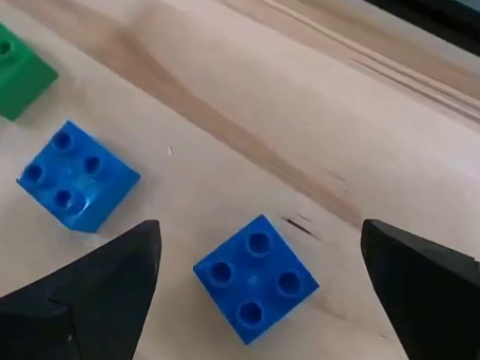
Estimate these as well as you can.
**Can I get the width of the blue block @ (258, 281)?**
3.1 centimetres

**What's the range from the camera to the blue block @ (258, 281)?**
11.6 centimetres

